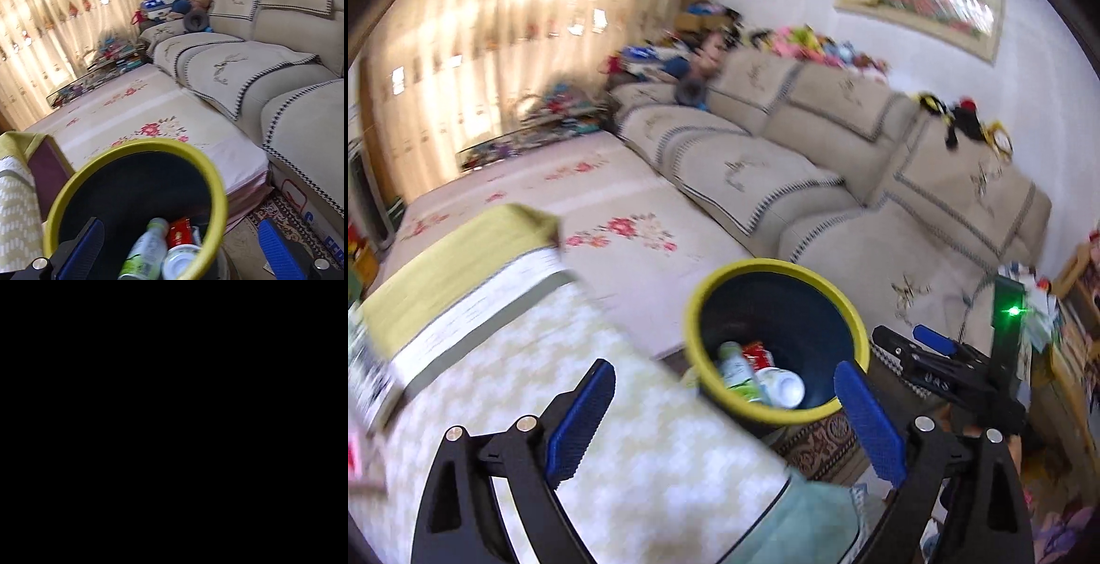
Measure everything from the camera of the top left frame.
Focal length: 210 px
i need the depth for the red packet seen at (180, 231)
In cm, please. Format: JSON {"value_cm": 34.1}
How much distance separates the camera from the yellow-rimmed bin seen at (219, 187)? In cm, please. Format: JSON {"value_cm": 20.4}
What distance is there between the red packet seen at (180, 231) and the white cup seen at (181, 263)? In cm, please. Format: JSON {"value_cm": 7.6}
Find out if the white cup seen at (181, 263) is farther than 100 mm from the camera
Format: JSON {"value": true}
